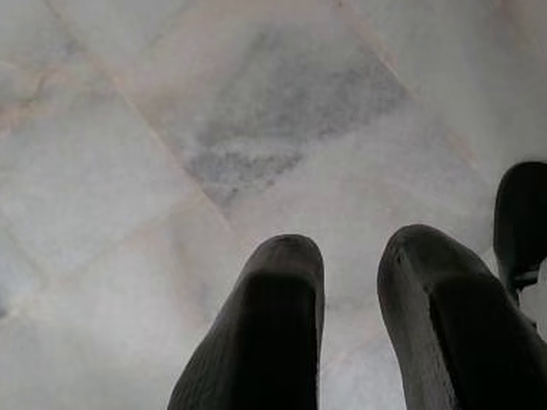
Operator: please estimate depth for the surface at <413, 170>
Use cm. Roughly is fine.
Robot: 64 cm
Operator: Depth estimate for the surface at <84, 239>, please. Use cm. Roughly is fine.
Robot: 74 cm
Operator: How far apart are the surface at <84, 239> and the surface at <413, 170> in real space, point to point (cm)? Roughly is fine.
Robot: 41 cm
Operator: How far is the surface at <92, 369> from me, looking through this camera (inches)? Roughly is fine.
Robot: 30 in
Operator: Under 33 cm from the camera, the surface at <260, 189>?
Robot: no
